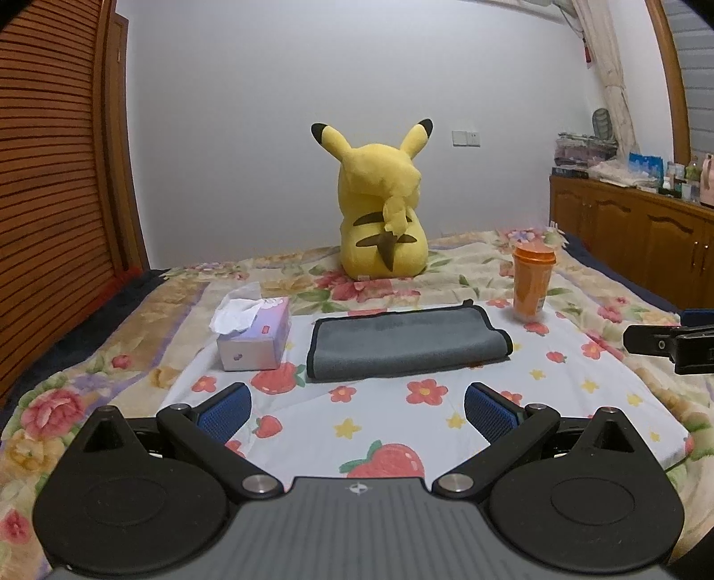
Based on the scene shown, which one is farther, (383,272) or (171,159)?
(171,159)

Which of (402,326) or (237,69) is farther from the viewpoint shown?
(237,69)

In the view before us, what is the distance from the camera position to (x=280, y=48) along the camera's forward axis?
1349 mm

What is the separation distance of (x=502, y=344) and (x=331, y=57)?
1.74 meters

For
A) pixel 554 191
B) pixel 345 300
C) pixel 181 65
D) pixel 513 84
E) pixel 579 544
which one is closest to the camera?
pixel 579 544

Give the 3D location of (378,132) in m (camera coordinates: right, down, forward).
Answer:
(0.095, -0.953, 1.611)

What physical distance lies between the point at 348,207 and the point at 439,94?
4.082ft

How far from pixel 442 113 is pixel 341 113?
0.56 meters

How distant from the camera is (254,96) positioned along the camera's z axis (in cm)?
145.4

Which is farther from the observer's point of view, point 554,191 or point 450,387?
point 554,191

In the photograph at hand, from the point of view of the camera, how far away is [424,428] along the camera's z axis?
1.151ft

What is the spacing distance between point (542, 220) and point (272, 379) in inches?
80.62

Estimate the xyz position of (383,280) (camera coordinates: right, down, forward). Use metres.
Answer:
(0.057, -0.069, 0.815)

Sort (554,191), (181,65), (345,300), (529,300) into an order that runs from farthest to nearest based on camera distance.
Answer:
(554,191), (181,65), (345,300), (529,300)

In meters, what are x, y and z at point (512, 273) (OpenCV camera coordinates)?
(0.418, -0.098, 0.842)

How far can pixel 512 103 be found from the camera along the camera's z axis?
1.55m

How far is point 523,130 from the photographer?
162.7cm

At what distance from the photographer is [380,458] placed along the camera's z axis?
0.32 m

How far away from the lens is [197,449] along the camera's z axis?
70 mm

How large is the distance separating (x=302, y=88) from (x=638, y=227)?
1817 millimetres

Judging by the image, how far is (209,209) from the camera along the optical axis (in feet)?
5.53

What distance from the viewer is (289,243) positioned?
1819 mm

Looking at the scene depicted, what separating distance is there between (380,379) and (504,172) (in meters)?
1.79
